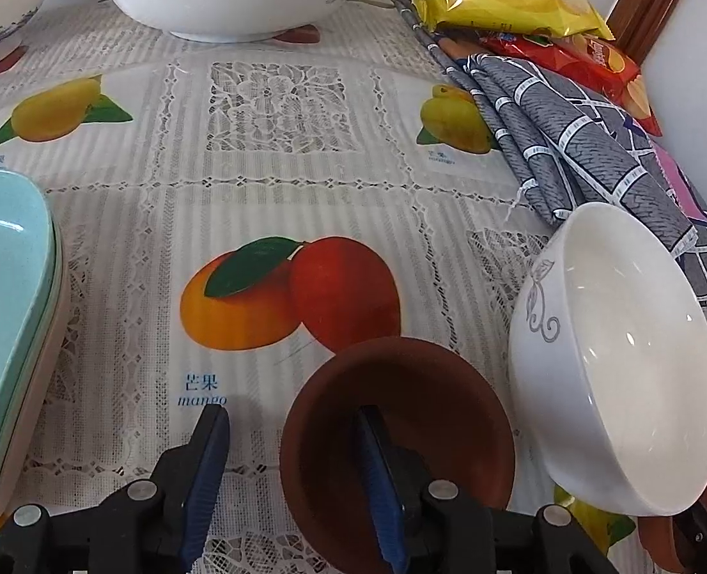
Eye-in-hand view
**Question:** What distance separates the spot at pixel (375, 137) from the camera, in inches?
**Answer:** Estimated at 8.1 inches.

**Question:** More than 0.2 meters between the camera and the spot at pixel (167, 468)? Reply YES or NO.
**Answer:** NO

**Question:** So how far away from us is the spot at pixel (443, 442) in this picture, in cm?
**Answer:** Its depth is about 12.0 centimeters.

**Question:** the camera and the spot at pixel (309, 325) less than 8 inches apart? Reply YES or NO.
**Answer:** YES

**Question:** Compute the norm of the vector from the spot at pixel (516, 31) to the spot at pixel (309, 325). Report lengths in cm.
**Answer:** That's roughly 33.2 centimeters.

